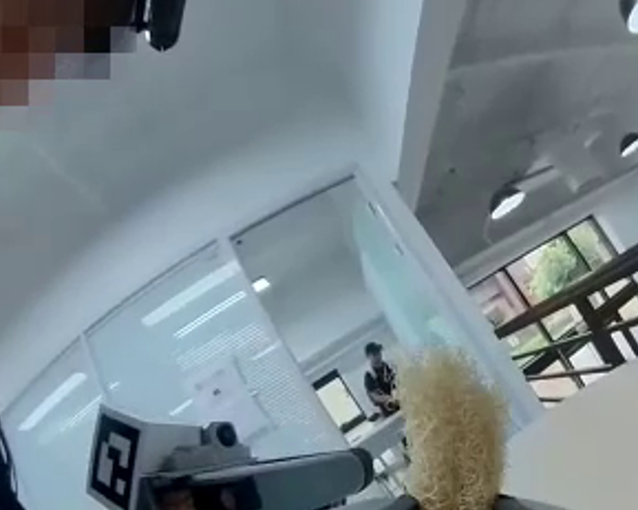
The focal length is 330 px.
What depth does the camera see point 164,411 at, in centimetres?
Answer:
158
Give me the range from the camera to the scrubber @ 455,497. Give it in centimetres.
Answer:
8
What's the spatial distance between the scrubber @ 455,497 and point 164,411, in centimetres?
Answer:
182
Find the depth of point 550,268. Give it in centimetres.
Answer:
440
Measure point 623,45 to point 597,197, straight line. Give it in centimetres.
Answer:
249
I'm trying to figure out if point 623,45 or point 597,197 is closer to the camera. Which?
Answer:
point 623,45
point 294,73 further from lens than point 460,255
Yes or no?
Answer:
No.
